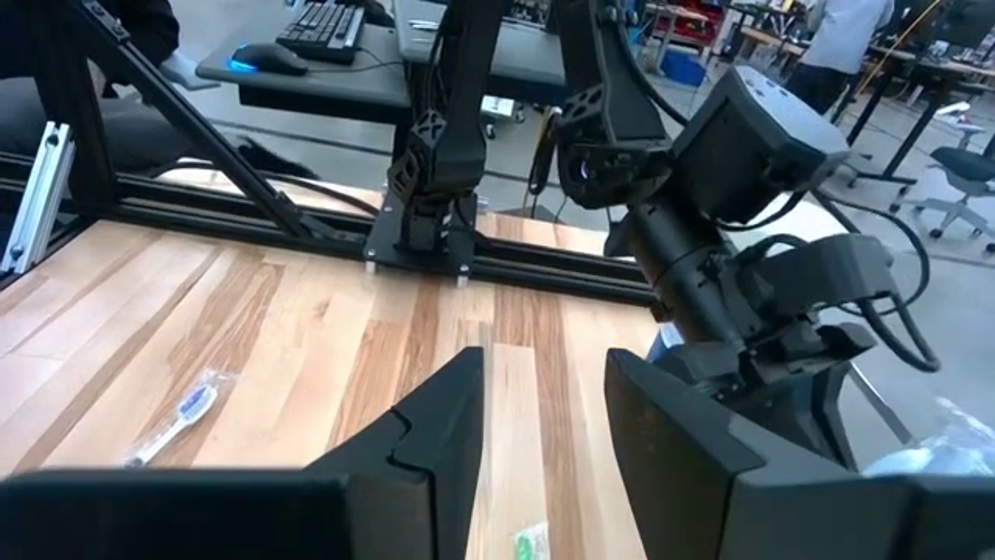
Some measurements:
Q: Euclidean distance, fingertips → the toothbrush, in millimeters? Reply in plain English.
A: The distance from the fingertips to the toothbrush is 369 millimeters.
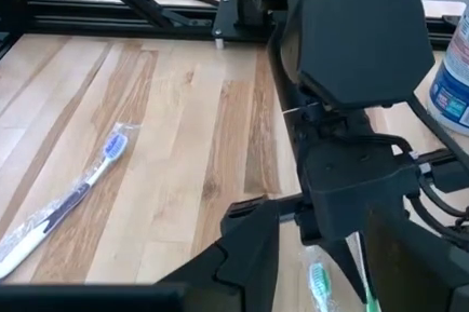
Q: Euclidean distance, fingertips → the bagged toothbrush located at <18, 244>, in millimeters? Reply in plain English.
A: The distance from the fingertips to the bagged toothbrush located at <18, 244> is 335 millimeters.
